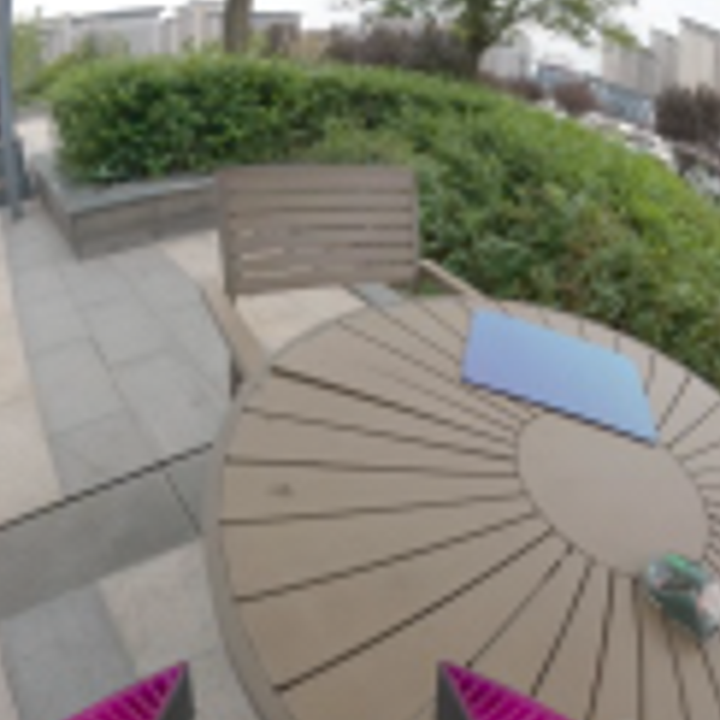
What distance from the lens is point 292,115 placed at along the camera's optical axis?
3408 mm

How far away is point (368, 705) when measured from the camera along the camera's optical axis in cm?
26.9

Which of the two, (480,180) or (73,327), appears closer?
(73,327)

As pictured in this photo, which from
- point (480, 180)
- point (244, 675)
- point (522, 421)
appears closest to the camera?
point (244, 675)

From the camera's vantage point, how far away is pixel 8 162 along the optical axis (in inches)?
129.96

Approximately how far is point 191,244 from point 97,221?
1.957ft

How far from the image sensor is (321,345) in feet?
2.049

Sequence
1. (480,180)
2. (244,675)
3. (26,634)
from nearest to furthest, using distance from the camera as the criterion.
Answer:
1. (244,675)
2. (26,634)
3. (480,180)

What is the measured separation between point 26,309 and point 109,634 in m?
1.863

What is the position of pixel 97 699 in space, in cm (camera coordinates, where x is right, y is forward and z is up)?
(-57.7, 83.9, -71.4)

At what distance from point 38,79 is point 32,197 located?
1221 mm

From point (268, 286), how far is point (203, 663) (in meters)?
0.862

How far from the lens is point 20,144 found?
3.497m

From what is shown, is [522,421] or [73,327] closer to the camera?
[522,421]

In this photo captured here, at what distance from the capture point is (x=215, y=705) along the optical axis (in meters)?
0.893

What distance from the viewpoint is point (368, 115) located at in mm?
3646

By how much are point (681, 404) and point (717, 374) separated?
117.3cm

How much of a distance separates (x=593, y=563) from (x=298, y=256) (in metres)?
0.914

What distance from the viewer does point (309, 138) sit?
3.550m

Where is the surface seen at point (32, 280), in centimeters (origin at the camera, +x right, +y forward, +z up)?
(-180.6, 248.1, 55.2)

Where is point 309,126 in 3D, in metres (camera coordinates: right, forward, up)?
(-0.327, 3.533, 1.751)

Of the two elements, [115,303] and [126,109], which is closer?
[115,303]

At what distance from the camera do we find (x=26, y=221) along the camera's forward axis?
3.441 m
